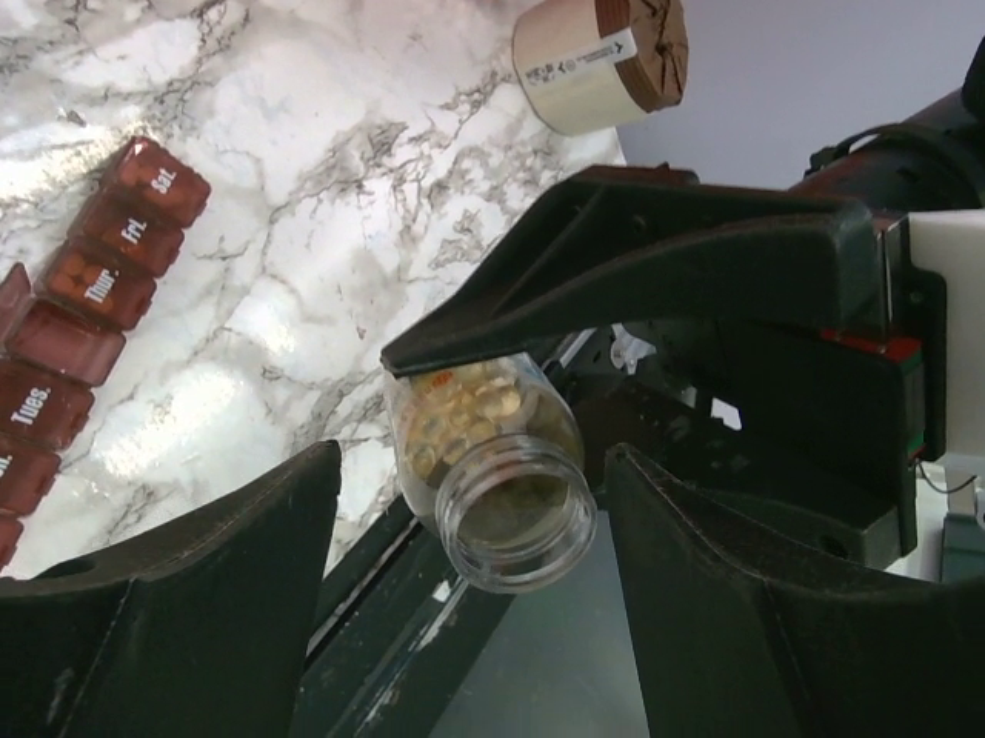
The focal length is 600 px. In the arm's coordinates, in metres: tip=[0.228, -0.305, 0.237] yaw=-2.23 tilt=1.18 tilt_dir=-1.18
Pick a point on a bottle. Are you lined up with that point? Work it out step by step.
Bottle: at (487, 438)
Going straight down, the gripper lands at: (470, 452)
Offset right in the image ≈ 0.001 m
Offset up in the image ≈ 0.003 m
Image right, in the arm's axes = (cos(yaw), sin(yaw)) = (cos(-2.23), sin(-2.23)) = (-0.612, -0.790)
Image up, in the arm's axes = (-sin(yaw), cos(yaw)) = (0.790, -0.612)
Move = offset right × image right + offset up × image up = 0.001 × (-0.612, -0.790) + 0.003 × (0.790, -0.612) = (0.002, -0.003) m
New position = tip + move = (0.228, -0.305) + (0.002, -0.003) = (0.230, -0.308) m
Length of the move = √(0.002² + (-0.003)²) = 0.004 m
Lined up (within 0.02 m)? 0.004 < 0.02, so yes
